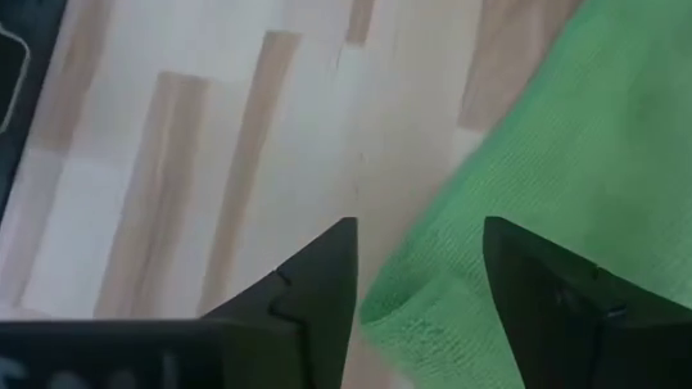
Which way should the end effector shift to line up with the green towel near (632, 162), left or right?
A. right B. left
A.

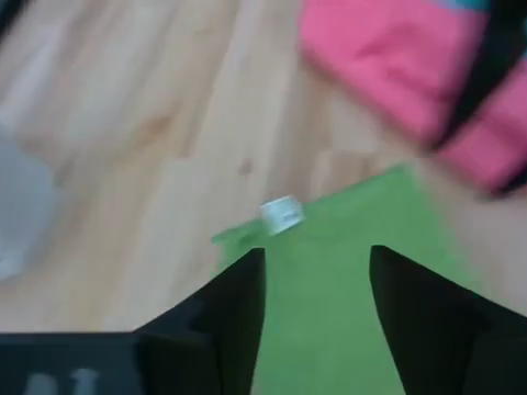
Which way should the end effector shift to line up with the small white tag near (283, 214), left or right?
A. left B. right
A.

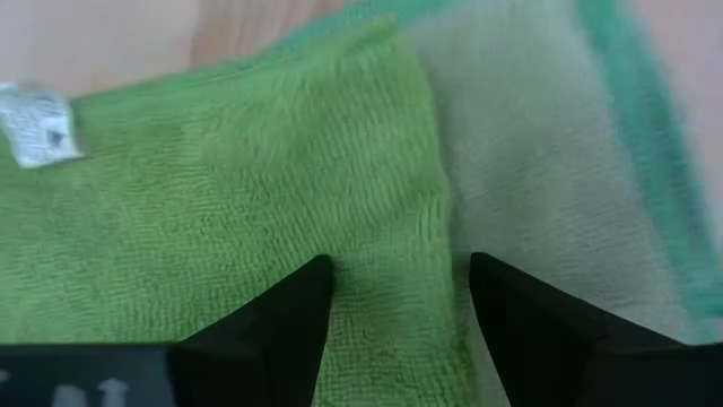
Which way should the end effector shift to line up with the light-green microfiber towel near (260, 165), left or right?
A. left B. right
A.

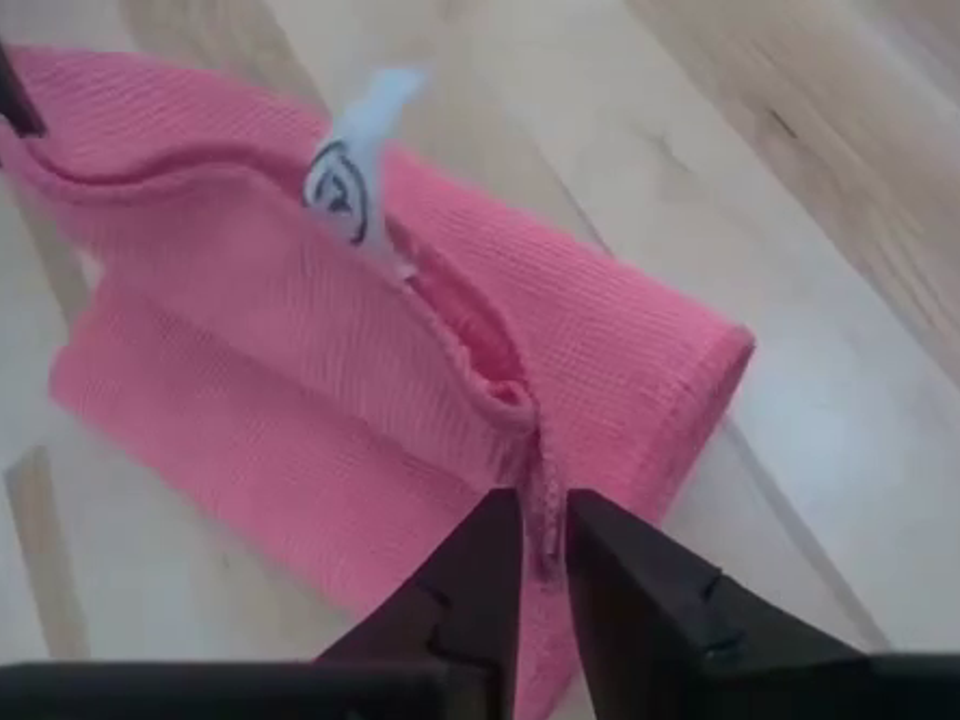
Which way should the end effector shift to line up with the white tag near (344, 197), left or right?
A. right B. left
B.

